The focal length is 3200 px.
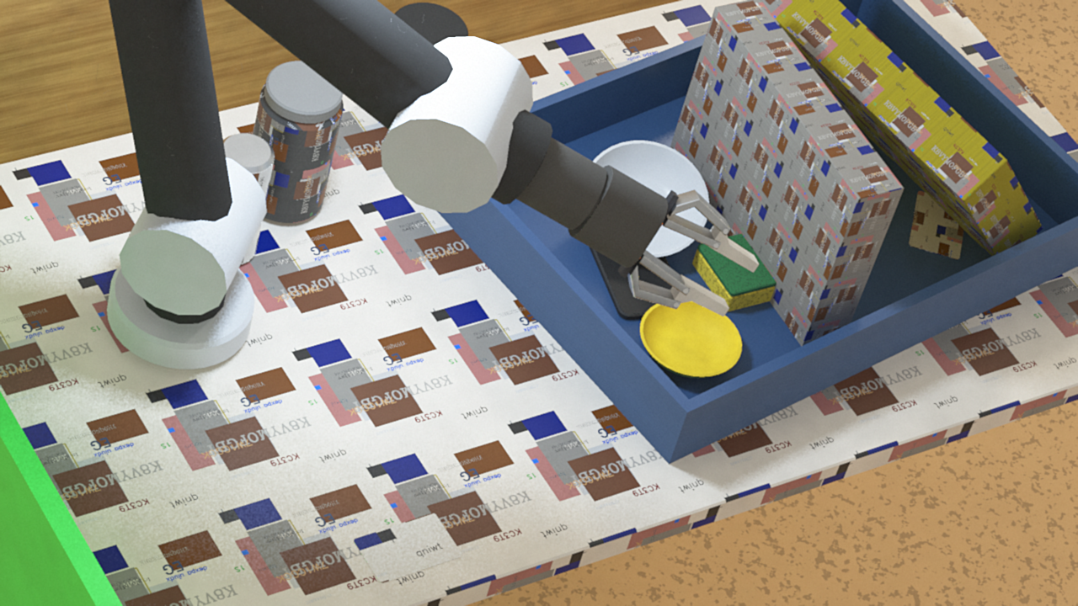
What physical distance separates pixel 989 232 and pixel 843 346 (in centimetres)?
23.3

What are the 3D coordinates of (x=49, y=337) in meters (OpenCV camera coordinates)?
(-0.455, 0.032, 2.968)

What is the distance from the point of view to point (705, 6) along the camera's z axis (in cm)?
348.8

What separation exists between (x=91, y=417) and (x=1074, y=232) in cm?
102.6

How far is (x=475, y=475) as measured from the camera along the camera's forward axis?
2958 mm

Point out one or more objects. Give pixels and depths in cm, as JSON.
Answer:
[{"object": "box", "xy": [786, 167], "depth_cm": 310.6}, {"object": "bowl", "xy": [691, 340], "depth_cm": 312.4}]

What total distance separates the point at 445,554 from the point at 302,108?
0.456 meters

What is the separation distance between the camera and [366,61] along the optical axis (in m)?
2.664

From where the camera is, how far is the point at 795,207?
3107mm

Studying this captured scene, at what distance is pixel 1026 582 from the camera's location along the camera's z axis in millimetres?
4039

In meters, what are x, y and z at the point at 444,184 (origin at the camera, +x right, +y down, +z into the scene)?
(-0.080, -0.100, 2.690)

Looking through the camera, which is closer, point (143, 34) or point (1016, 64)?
point (143, 34)

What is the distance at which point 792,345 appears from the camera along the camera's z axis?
315.3cm

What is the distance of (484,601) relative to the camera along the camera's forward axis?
3842 millimetres

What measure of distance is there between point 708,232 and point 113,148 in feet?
2.252

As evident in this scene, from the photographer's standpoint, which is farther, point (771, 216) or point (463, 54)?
point (771, 216)

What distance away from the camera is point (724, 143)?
10.491 ft
